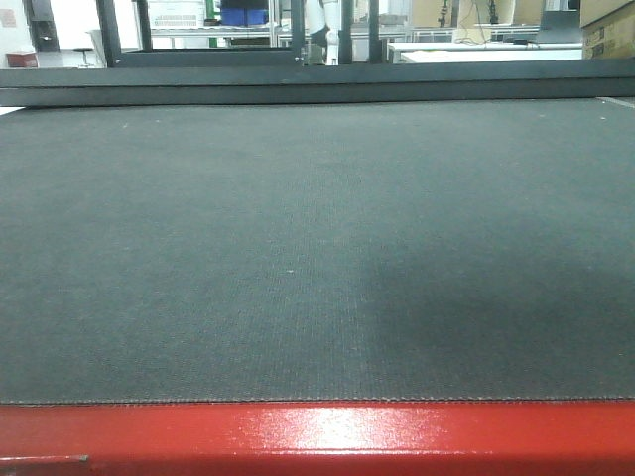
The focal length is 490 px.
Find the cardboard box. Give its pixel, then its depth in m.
(606, 28), 1.100 m
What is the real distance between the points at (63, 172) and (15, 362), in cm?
42.7
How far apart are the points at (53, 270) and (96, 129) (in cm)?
56.6
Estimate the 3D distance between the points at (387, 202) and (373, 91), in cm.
60.5
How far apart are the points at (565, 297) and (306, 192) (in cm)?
30.7
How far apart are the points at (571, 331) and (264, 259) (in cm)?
23.3
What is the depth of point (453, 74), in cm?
103.8
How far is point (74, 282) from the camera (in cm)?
38.2
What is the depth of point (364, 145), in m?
0.747
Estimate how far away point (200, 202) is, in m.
0.539
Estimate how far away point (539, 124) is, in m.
0.836
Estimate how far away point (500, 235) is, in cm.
43.7
